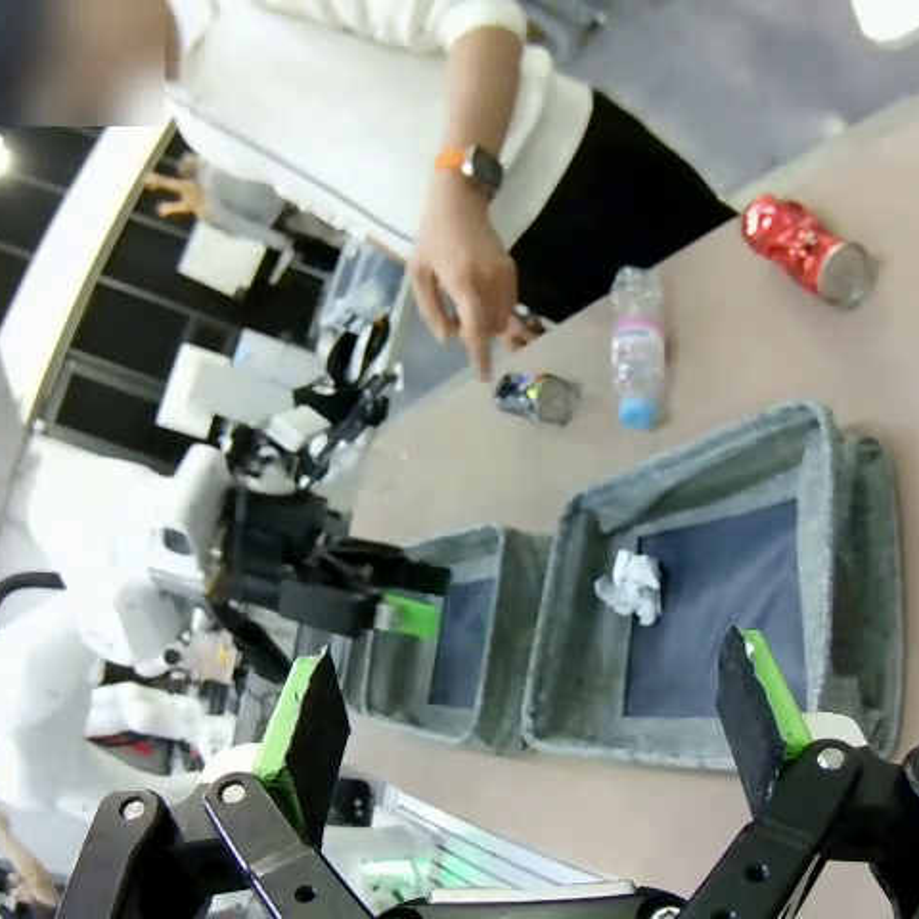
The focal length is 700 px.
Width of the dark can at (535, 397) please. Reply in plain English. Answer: roughly 53 mm
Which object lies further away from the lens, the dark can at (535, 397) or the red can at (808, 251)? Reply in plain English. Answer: That's the dark can.
